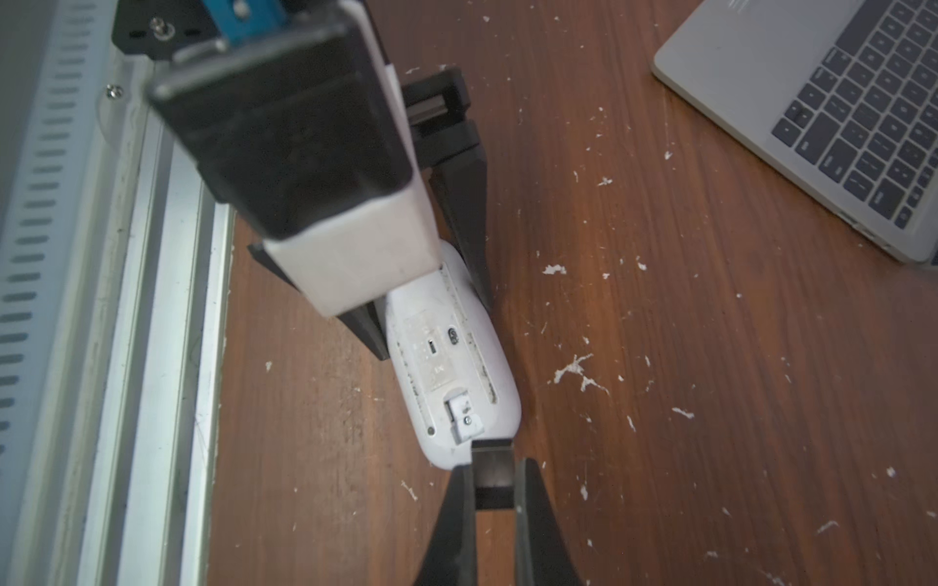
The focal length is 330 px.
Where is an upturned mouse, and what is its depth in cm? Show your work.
Pixel: (452, 350)
Edge pixels: (395, 372), (497, 337)
Apparent size = sqrt((497 - 395)^2 + (372 - 337)^2) = 108 px
Real size ≈ 5.5 cm
Distance = focal length * real size / apparent size = 330 * 5.5 / 108 = 16.8 cm
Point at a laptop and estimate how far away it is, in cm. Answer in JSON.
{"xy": [761, 102], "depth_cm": 22.6}
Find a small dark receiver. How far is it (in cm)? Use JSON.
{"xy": [491, 468], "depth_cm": 8.6}
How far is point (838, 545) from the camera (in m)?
0.17
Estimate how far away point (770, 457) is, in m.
0.18
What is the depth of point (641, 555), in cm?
16.9
